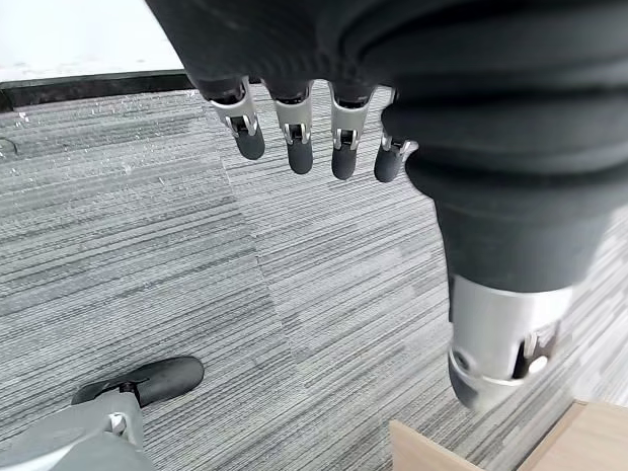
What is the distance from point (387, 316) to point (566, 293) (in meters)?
0.688

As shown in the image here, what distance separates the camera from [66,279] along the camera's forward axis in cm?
48.3

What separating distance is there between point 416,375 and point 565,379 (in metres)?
0.618

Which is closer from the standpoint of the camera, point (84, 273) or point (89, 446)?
point (89, 446)

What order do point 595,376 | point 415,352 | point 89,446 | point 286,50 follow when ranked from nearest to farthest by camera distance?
point 286,50 → point 89,446 → point 415,352 → point 595,376

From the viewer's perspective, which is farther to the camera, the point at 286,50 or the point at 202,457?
the point at 202,457

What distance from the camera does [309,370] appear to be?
0.620m

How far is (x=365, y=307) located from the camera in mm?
700

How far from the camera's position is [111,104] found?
0.551 meters

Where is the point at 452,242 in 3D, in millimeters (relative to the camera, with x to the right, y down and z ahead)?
(32, 2, 72)

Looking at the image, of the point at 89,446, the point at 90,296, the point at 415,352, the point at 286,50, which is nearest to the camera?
the point at 286,50

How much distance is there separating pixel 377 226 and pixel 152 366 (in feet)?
1.748

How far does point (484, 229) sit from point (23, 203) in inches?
24.42

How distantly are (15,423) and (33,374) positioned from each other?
6.8 cm

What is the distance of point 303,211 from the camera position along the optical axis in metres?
0.676

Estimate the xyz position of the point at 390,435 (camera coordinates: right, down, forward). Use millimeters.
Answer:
(157, 410, 631)

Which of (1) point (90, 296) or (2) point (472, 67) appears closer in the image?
(2) point (472, 67)

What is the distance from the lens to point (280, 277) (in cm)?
62.8

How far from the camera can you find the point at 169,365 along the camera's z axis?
0.503m

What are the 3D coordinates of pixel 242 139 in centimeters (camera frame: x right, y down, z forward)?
(-3.6, -4.9, 16.5)

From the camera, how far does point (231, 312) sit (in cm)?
57.7

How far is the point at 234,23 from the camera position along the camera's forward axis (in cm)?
6.7

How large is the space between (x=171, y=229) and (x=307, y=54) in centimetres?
54.9
